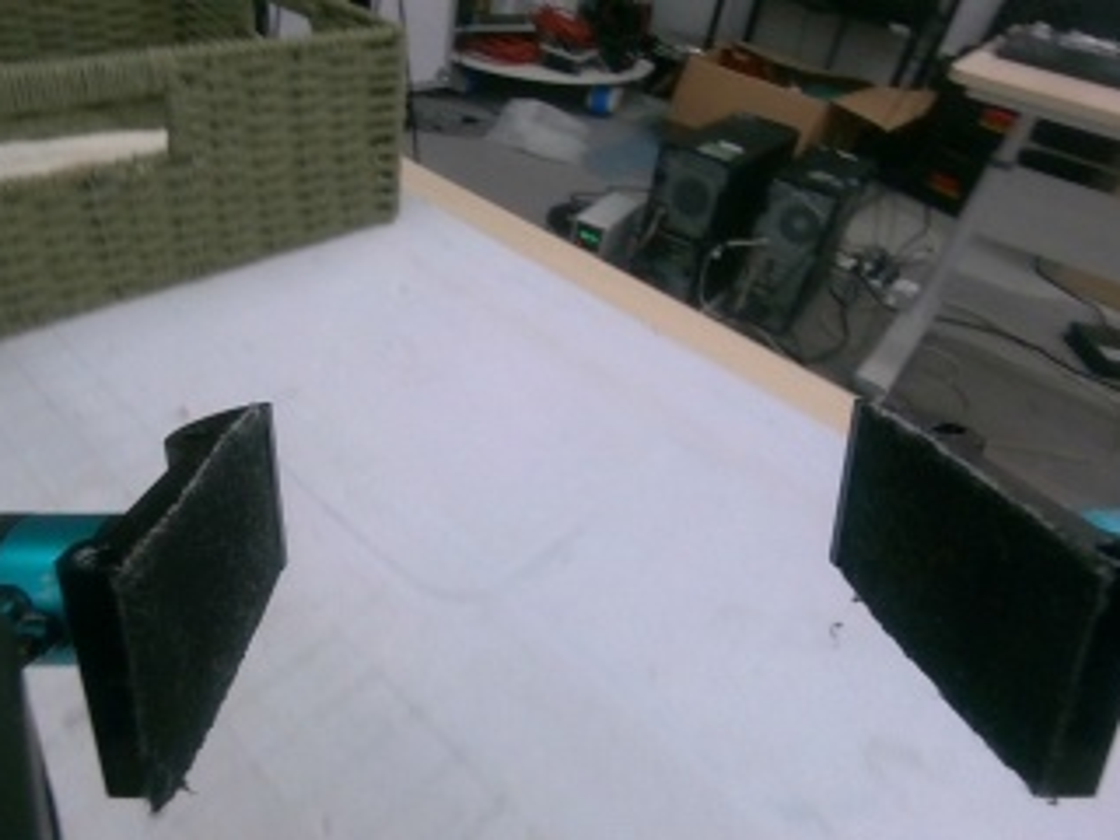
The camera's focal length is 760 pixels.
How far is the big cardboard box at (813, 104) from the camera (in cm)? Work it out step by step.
True size ≈ 72.9 cm
Endpoints: (679, 80), (913, 122)
Size in pixels = sqrt((913 - 679)^2 + (122 - 80)^2) = 238 px
Distance = focal length * true size / size in pixels = 760 * 72.9 / 238 = 232.8 cm
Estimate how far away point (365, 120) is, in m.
0.453
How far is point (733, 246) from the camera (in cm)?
167.0
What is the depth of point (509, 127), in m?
2.549
